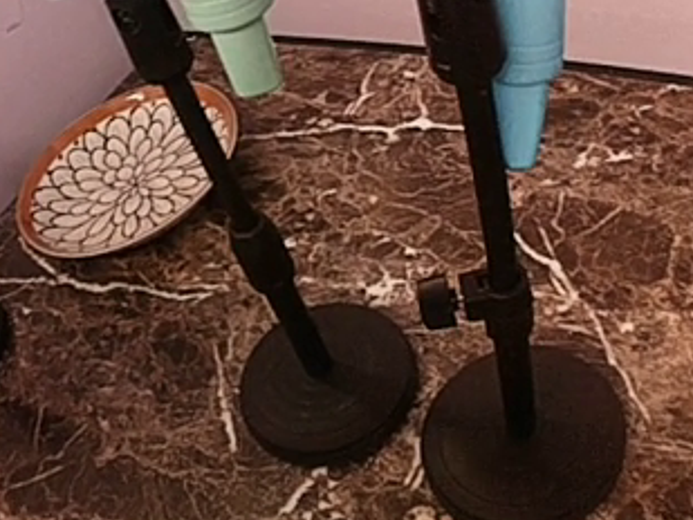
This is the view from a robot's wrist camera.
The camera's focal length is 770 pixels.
Which of the surface at x=25, y=270 and the surface at x=167, y=467 is at the greater distance from the camera?
The surface at x=25, y=270
What is the distance between the camera and the surface at x=409, y=294? Round it.
20 inches
checking depth order, the surface at x=416, y=21 or the surface at x=664, y=361 nearer the camera?
The surface at x=664, y=361
The surface at x=516, y=489 is how far from the camera? Round it.
15 inches
Work out how far the surface at x=555, y=487 is from the camera's viewpoint. Round it.
15 inches
Give me the direct distance from the surface at x=409, y=294 to the surface at x=664, y=361. Round it.
7 inches
